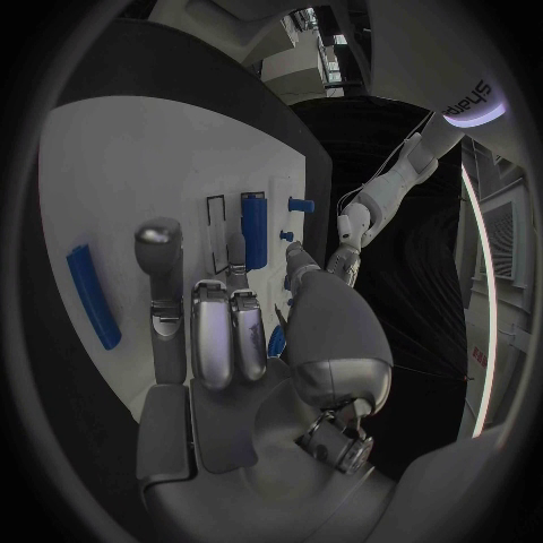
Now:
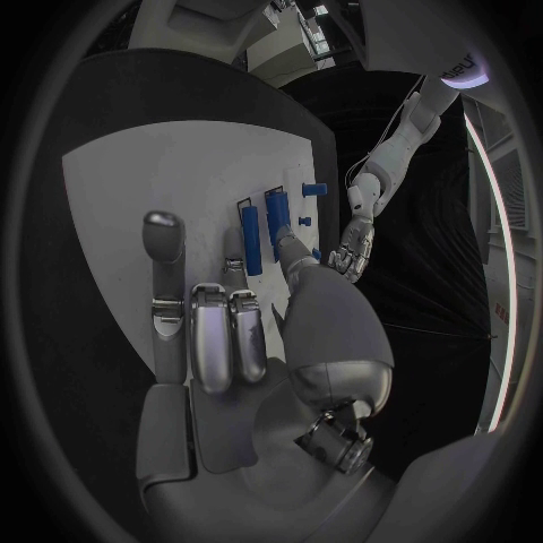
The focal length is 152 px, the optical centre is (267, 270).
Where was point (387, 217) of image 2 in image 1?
[373, 251]
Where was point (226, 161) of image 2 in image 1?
[206, 151]
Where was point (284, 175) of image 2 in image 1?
[270, 184]
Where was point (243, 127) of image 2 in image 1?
[232, 122]
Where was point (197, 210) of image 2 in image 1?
[162, 196]
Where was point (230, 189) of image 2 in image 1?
[204, 182]
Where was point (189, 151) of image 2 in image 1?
[166, 130]
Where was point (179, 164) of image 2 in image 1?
[151, 142]
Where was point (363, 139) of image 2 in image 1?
[360, 172]
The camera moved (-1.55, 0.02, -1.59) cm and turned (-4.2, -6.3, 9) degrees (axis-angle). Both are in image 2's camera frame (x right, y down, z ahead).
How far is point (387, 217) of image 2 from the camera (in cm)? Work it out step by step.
In image 1: (373, 251)
Lens distortion: too large to triangulate
Depth by eye: about 68.6 cm
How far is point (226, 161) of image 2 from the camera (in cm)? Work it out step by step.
In image 1: (206, 151)
Lens distortion: too large to triangulate
Depth by eye: about 12.5 cm
